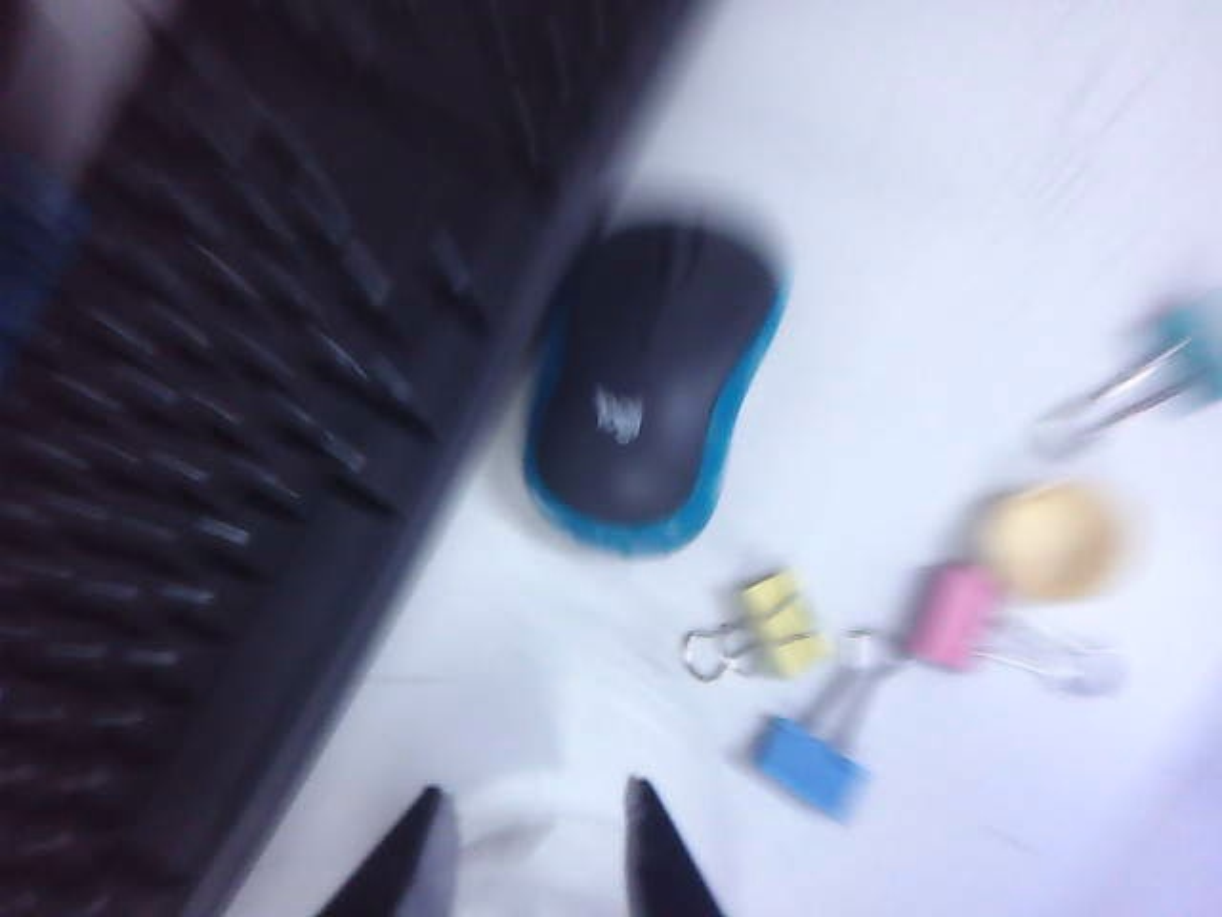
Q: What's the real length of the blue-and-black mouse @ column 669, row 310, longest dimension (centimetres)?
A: Around 8.9 cm long.
